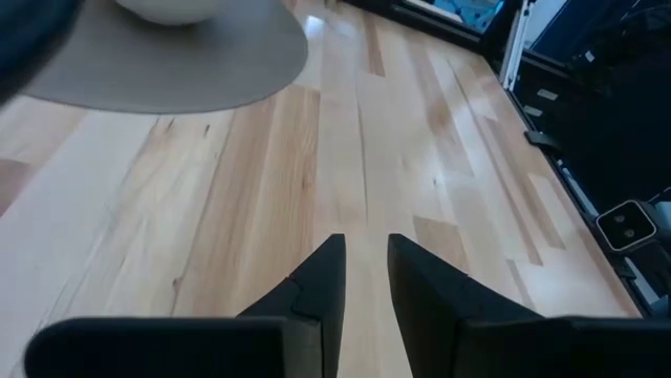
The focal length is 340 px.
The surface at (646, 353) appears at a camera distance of 4 centimetres.
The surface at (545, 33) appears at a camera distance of 280 centimetres.
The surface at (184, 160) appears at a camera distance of 25 centimetres.
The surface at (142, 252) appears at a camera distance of 20 centimetres.
